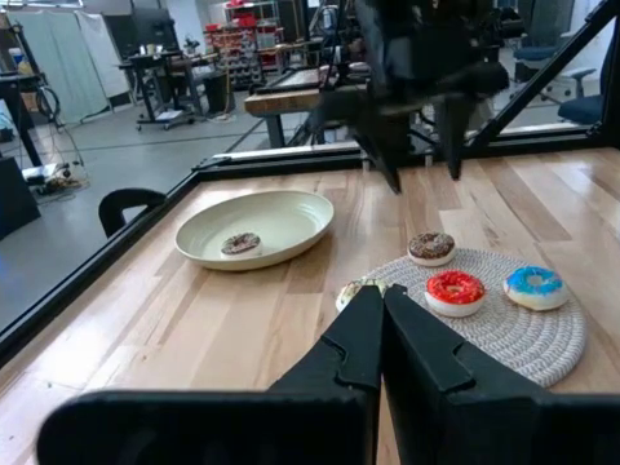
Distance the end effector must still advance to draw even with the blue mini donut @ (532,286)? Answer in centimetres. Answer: 22.2 cm
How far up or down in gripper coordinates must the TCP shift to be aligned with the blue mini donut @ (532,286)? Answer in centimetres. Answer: down 10.5 cm
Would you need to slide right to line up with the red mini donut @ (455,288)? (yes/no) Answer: yes
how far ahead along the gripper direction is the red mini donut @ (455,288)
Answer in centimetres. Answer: 23.0 cm
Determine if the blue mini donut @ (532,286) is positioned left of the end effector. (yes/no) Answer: no
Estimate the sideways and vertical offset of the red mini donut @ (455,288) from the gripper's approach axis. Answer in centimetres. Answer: right 8.2 cm, down 11.2 cm
